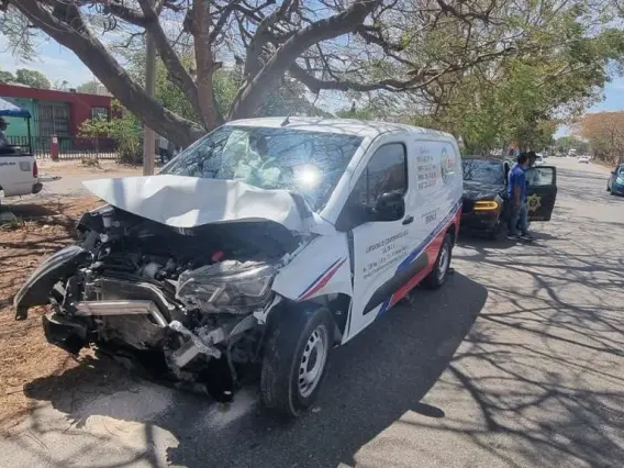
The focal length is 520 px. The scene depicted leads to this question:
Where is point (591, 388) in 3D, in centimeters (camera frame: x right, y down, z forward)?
(230, 127, 429)

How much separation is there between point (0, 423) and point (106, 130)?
891 inches

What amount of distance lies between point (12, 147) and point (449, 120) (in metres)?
9.98

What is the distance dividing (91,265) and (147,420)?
1.08 metres

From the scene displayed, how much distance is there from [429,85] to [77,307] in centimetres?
928

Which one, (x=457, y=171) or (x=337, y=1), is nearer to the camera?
(x=457, y=171)

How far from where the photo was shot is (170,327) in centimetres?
294

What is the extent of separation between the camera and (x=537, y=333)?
547cm

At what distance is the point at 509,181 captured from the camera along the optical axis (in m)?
10.7

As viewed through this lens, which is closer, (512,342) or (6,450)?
(6,450)

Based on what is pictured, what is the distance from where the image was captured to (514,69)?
1167 cm

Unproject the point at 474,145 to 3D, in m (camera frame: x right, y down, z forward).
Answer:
(6.26, -3.42, 20.11)

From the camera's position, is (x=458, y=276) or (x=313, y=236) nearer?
(x=313, y=236)

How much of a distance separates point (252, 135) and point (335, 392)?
232cm

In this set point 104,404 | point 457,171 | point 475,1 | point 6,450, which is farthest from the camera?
point 475,1

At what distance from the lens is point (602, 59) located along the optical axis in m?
13.7

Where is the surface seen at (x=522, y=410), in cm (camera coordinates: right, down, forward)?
(156, 131, 386)

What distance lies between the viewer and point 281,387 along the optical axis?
3232 millimetres

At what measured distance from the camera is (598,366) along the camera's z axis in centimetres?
475

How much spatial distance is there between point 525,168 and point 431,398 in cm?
788

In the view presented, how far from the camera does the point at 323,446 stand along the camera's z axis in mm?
3227

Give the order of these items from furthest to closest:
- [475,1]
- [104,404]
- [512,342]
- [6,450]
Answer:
[475,1] > [512,342] > [104,404] > [6,450]

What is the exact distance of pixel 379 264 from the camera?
4.29m
